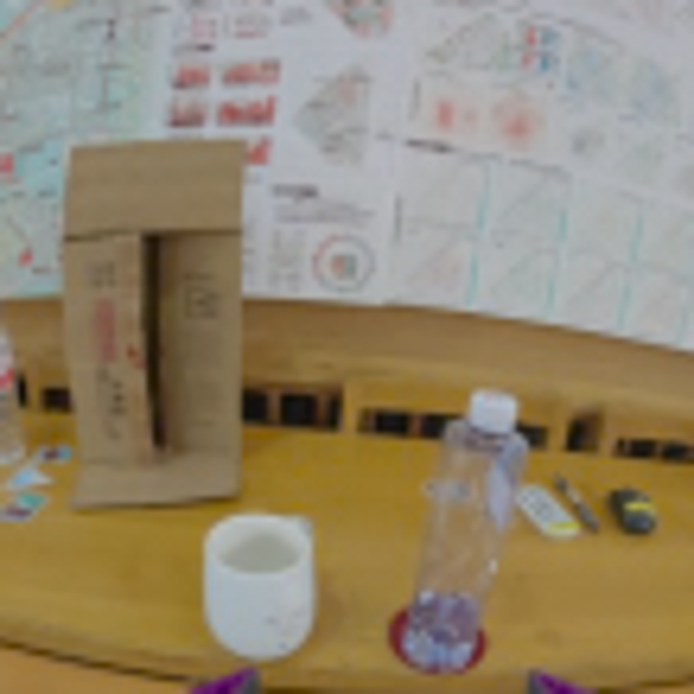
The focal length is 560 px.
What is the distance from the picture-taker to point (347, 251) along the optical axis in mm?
786

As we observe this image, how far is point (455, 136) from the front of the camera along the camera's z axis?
0.74m

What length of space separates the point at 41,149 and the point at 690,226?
3.377ft

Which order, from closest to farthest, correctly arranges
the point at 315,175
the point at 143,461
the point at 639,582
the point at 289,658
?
the point at 289,658 → the point at 639,582 → the point at 143,461 → the point at 315,175

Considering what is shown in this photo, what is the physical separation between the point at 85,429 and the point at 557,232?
0.70 m

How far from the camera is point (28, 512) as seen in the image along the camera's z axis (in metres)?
0.56

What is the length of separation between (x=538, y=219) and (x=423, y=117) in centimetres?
22.0

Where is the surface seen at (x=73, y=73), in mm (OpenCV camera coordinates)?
(-434, -462, 720)

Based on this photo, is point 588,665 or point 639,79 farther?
point 639,79

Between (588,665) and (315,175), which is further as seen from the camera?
(315,175)

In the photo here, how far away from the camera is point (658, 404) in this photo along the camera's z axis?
853 mm

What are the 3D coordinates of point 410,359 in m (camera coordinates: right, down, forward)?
(0.097, 0.018, 0.856)

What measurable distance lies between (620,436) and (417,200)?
50.7 centimetres

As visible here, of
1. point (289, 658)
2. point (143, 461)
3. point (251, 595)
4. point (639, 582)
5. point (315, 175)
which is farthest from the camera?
point (315, 175)

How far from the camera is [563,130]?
2.397 feet

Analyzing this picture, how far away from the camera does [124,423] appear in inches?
25.72

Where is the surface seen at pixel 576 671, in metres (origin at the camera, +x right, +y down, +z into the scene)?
(0.205, 0.283, 0.405)

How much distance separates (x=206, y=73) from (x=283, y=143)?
166mm

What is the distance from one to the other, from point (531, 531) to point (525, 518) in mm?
25

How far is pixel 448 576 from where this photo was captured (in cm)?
38.1

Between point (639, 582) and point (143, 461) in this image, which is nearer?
point (639, 582)

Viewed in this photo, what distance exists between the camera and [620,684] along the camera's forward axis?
1.337ft

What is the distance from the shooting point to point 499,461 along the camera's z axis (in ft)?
1.14
